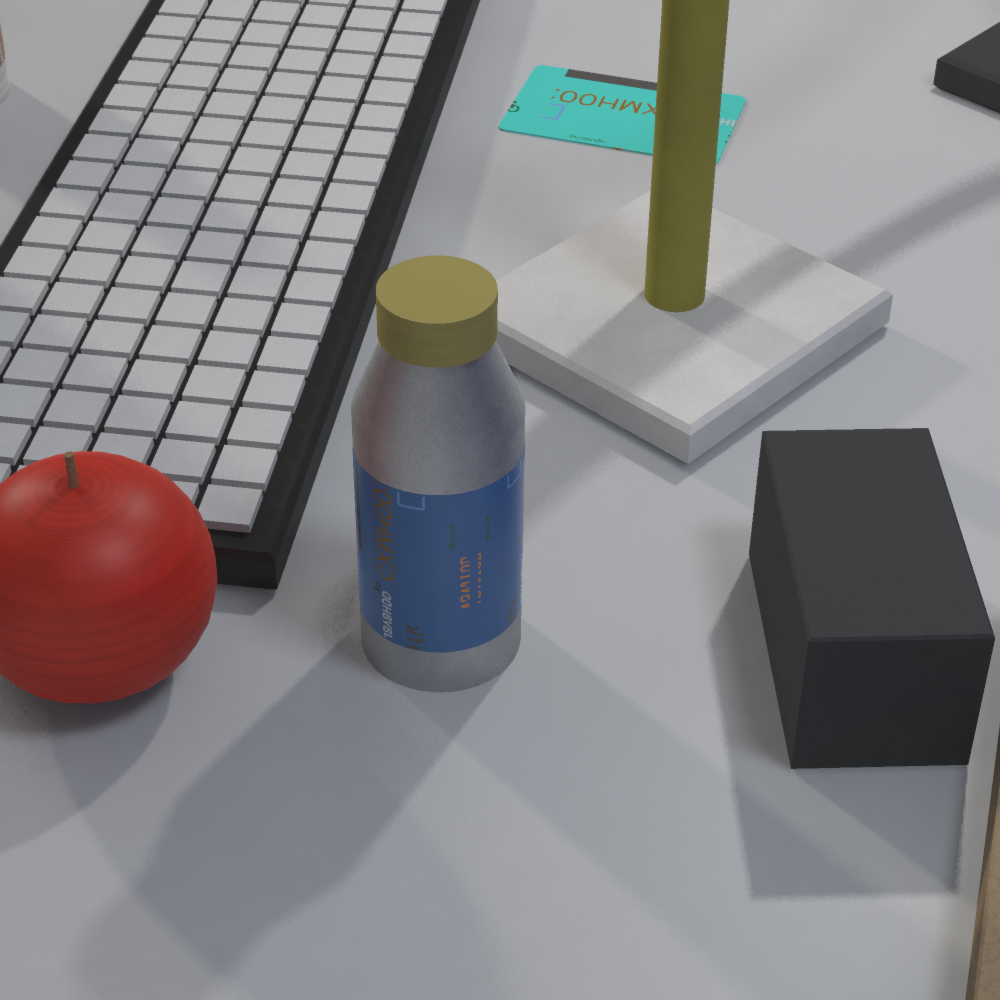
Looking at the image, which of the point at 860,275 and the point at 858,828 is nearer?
the point at 858,828

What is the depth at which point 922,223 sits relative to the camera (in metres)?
0.768

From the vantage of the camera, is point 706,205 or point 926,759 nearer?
point 926,759

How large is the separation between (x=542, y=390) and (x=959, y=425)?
0.435ft

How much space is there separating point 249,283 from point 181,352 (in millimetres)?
43

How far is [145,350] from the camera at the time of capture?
675 mm

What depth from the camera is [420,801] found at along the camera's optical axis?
55.1 centimetres

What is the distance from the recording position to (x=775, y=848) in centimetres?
54.0

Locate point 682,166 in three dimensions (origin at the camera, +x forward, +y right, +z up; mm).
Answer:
(662, 57, 103)

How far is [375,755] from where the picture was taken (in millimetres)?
563

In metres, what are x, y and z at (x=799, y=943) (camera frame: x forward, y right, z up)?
(0.516, 0.072, -0.107)

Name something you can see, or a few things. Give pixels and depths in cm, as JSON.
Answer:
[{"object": "bottle", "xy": [439, 481], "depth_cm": 53.5}, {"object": "keyboard", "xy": [221, 250], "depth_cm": 71.9}]

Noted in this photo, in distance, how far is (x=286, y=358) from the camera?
67.2 cm

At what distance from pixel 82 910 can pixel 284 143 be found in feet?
1.121

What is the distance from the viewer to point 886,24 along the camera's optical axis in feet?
2.911

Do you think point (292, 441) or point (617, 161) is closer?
point (292, 441)

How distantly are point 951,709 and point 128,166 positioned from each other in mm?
370

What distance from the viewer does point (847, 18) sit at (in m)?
0.891
